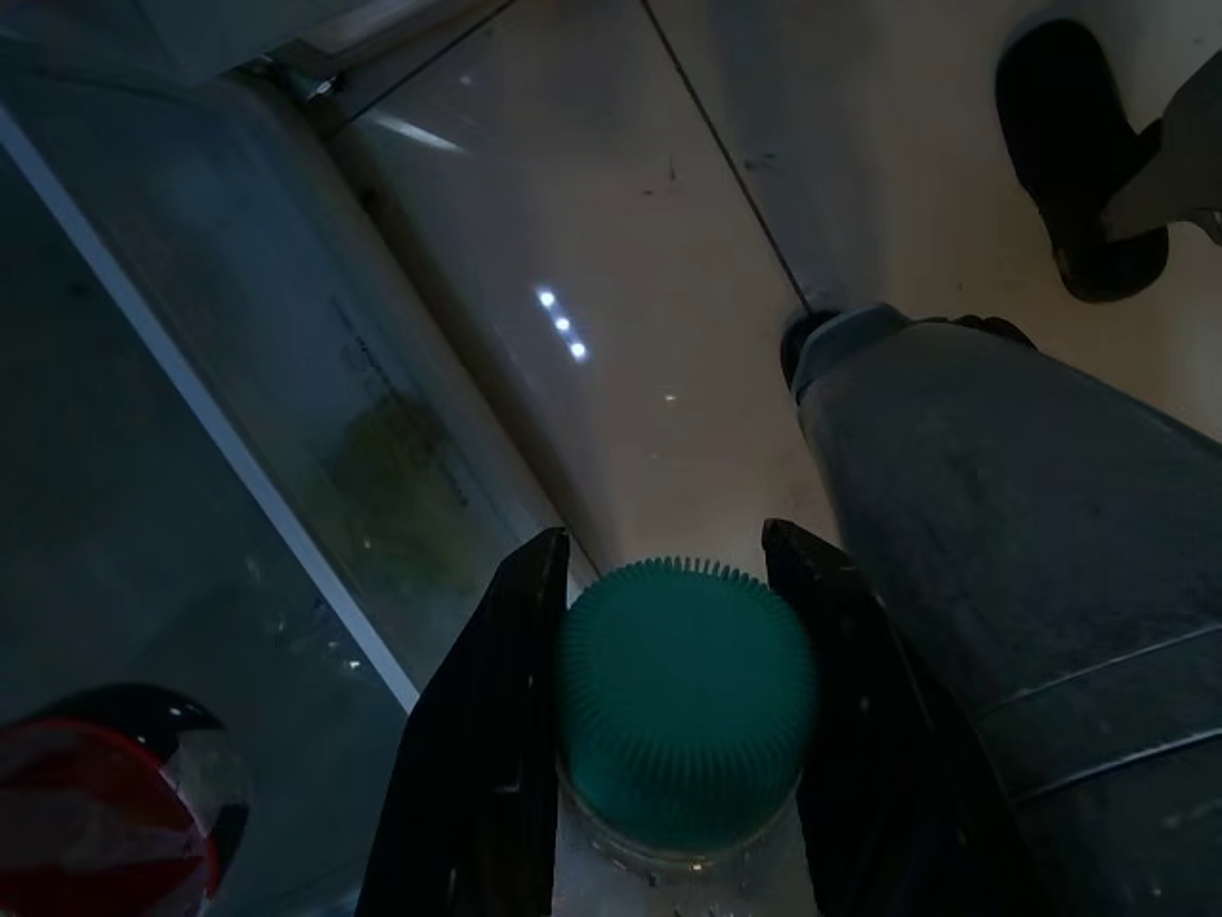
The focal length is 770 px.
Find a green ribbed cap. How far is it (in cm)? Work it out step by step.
Position in the image: (684, 658)
Edge pixels: (686, 560), (686, 853)
Span in the image = 853 - 560 = 293 px
Physical span ≈ 3.0 cm
Depth = focal length · physical span / span in the image = 770 · 3.0 / 293 = 7.9 cm
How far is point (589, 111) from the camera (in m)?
0.581
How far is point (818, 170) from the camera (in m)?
0.585
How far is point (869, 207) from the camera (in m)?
0.592
